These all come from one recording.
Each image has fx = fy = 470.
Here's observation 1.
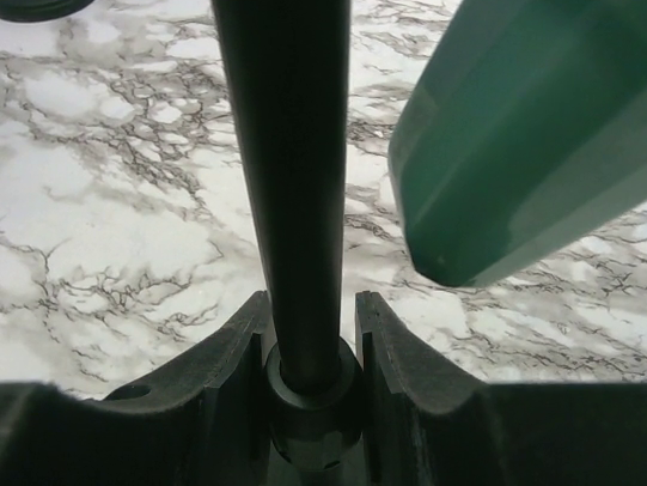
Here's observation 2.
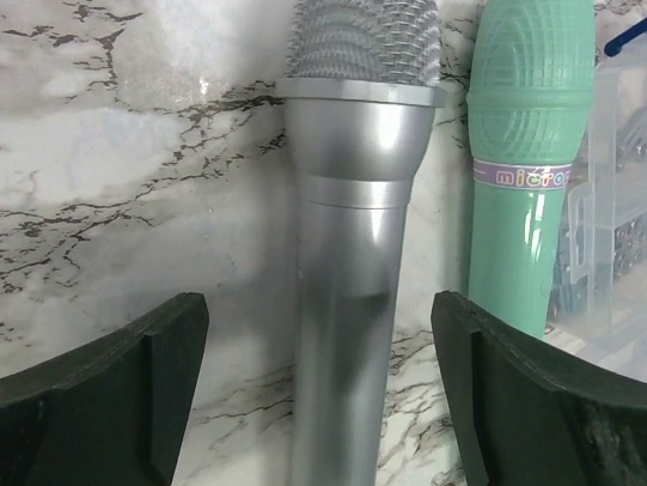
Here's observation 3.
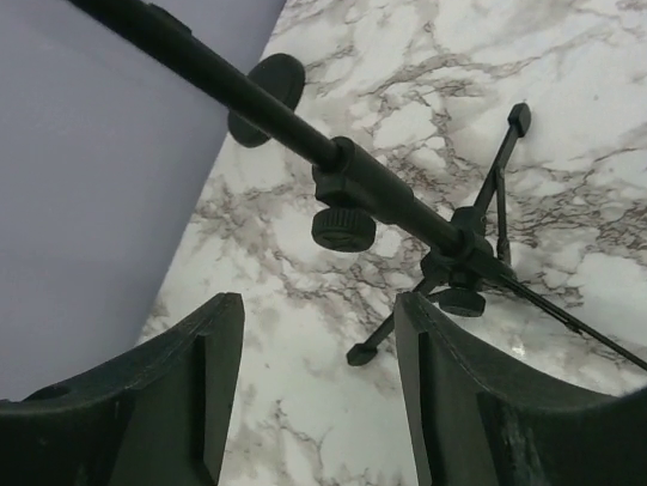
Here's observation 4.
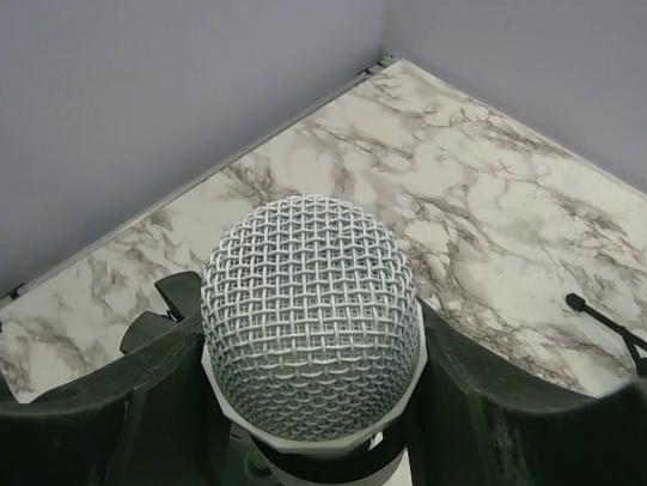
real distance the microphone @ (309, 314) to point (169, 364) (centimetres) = 2.8
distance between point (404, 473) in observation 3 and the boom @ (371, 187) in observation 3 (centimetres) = 18.9
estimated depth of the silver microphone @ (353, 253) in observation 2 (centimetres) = 13.7
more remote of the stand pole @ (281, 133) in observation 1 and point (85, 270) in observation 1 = point (85, 270) in observation 1
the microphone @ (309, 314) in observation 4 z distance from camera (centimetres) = 9.0
